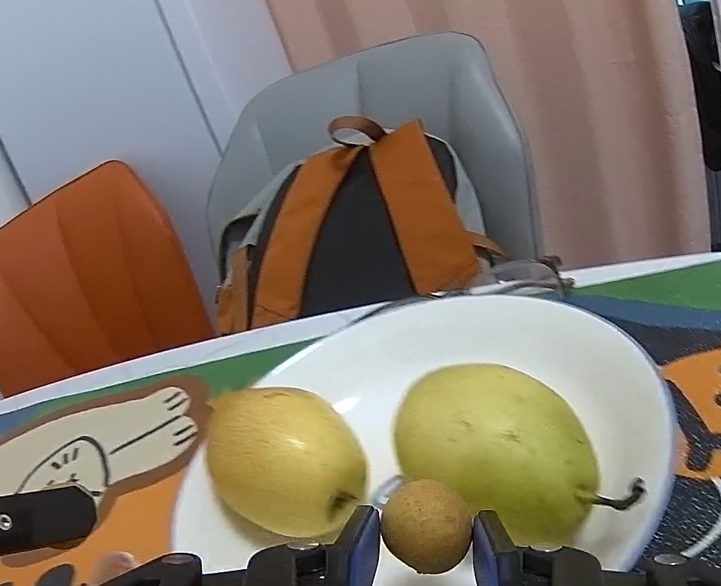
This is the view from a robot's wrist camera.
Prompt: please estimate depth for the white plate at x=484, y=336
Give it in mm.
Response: About 281 mm

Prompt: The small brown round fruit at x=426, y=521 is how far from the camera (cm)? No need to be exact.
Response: About 13 cm

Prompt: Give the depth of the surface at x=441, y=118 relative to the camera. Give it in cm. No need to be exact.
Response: About 68 cm

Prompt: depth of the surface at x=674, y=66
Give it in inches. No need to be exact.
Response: About 46 in

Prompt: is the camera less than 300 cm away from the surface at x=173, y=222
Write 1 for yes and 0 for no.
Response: 1

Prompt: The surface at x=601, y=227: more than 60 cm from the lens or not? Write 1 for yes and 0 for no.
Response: 1

